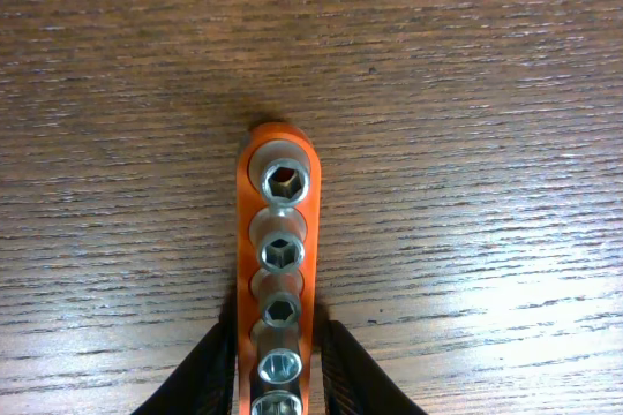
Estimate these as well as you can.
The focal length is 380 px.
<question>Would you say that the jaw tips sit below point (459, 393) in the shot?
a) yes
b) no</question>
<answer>b</answer>
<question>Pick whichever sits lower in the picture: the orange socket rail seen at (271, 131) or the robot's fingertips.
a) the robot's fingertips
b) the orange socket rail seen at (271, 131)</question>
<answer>a</answer>
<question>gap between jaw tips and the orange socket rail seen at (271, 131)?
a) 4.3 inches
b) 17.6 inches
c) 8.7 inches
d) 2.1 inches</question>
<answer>d</answer>
